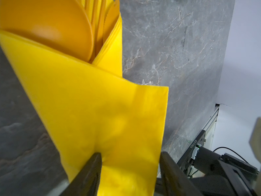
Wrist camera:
Q1. Checking: how far is the orange spoon bowl located at (46, 28) from my camera right now?
(A) 9 cm
(B) 23 cm
(C) 6 cm
(D) 15 cm
A1. (C)

Q2. the point at (171, 167) further than 9 cm from cam
(A) No
(B) Yes
A2. (A)

Q3. Compute the depth of the point at (94, 164) in camera coordinates.
(A) 8 cm
(B) 12 cm
A3. (A)

Q4. am i right that the point at (254, 65) is further from camera than the point at (221, 165)
(A) Yes
(B) No
A4. (A)

Q5. What depth does the camera see the point at (114, 46) at?
(A) 9 cm
(B) 2 cm
(C) 4 cm
(D) 17 cm
A5. (A)

Q6. Which object lies further away from the lens, the point at (53, 19) or the point at (242, 139)?
(A) the point at (53, 19)
(B) the point at (242, 139)
A6. (B)

Q7. Now find how far the point at (114, 46) is from the orange spoon bowl located at (46, 28).
(A) 8 cm
(B) 13 cm
(C) 3 cm
(D) 4 cm
A7. (D)

